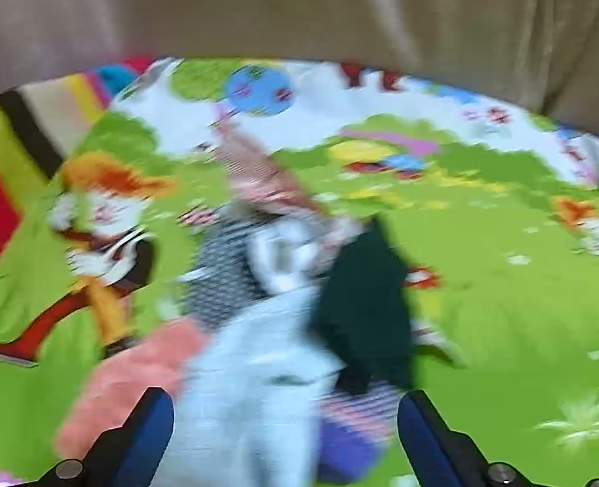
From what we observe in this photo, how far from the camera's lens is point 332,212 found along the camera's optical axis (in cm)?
36.3

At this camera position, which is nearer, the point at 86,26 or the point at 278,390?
the point at 278,390

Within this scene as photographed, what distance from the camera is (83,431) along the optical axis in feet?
0.452

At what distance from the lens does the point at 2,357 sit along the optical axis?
0.590ft

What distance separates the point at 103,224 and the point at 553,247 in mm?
470

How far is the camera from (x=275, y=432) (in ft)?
0.466

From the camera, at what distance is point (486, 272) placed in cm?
32.1

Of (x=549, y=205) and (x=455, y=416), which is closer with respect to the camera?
(x=455, y=416)

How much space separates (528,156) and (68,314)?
0.646m

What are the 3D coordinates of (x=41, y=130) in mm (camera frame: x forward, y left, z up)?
(279, 231, 111)

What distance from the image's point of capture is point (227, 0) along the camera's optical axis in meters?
0.424

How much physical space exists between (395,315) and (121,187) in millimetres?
294

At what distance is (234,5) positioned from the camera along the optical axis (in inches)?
16.96

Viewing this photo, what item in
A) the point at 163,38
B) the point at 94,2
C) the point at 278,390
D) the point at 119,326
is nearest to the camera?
the point at 278,390

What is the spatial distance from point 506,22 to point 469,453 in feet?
1.960

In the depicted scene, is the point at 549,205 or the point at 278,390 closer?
the point at 278,390

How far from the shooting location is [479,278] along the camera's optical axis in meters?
0.314

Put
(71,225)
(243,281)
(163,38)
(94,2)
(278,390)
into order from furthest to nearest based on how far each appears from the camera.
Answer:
(163,38) > (94,2) > (71,225) > (243,281) > (278,390)

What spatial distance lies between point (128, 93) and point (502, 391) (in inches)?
20.93

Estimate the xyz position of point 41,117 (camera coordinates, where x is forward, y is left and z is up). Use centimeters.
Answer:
(28.1, 23.4, 12.4)

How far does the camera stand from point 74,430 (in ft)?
0.451

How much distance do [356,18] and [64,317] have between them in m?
0.492

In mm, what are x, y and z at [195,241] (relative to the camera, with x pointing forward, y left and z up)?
(316, 88, 3)
